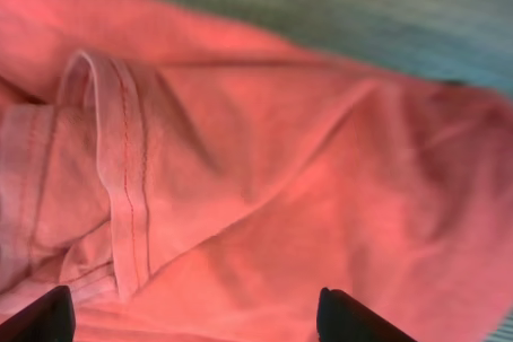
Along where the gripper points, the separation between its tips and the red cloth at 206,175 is 7.4cm.
